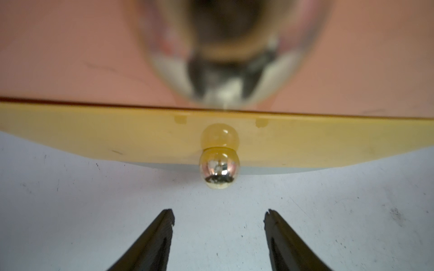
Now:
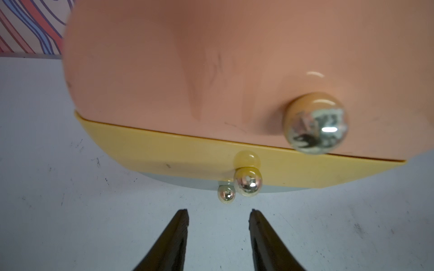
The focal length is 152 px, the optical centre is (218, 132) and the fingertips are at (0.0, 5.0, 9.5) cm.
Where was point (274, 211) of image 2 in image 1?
[281, 195]
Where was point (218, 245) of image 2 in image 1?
[214, 231]
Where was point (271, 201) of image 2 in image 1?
[279, 183]
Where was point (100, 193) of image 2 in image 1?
[91, 178]
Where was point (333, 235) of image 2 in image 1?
[359, 222]
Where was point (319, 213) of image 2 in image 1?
[341, 197]
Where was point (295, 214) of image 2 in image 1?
[309, 197]
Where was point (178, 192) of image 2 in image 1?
[170, 175]
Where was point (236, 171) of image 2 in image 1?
[203, 153]
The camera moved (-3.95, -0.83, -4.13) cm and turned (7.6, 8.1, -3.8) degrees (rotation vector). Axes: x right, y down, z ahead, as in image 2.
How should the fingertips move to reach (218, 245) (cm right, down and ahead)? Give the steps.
Match in image 1: (214, 231)
Lens distortion: small
Corrected for the turn = (214, 231) rotated by (-7.6, -8.1, 3.8) degrees = (183, 264)
Disparity in x = 183 - 218 = -35 px
Pixels from centre = 183 - 218 = -35 px
Depth = (focal length · move right - pixels from centre · move ahead) / disparity = (152 · (-3.95) - (-35) · (-4.13)) / (-35) = (-600.4 - 144.55) / (-35) = -744.95 / (-35) = 21.3 cm
Right of the camera ≈ 0.1 cm
Down from the camera ≈ 14.9 cm
From the fingertips = (right, down, depth) - fingertips = (0.1, 14.9, 21.3) - (0.0, 5.0, 9.5) = (0.1, 9.9, 11.8) cm
Would closing now pinch that exact spot? no
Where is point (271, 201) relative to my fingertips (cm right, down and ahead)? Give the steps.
Match in image 1: (279, 183)
Lens distortion: small
Corrected for the turn = (279, 183) rotated by (-7.6, -8.1, 3.8) degrees = (254, 207)
Disparity in x = 254 - 271 = -17 px
Pixels from centre = 254 - 218 = 36 px
Depth = (focal length · move right - pixels from centre · move ahead) / disparity = (152 · (-3.95) - 36 · (-4.13)) / (-17) = (-600.4 - (-148.68)) / (-17) = -451.72 / (-17) = 26.6 cm
Right of the camera ≈ 9.4 cm
Down from the camera ≈ 11.3 cm
From the fingertips = (right, down, depth) - fingertips = (9.4, 11.3, 26.6) - (0.0, 5.0, 9.5) = (9.4, 6.3, 17.1) cm
Would closing now pinch that exact spot? no
